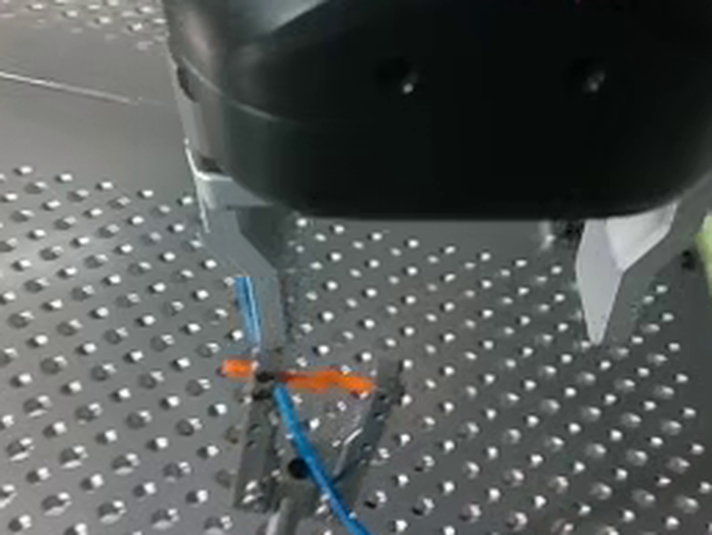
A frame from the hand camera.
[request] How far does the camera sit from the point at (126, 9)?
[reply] Approx. 53.6 cm.
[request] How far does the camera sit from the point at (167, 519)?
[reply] Approx. 32.3 cm.
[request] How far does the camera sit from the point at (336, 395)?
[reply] Approx. 37.1 cm.
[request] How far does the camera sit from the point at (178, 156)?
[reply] Approx. 45.5 cm.
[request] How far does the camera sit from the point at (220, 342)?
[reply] Approx. 37.9 cm.
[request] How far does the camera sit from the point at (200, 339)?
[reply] Approx. 37.8 cm.
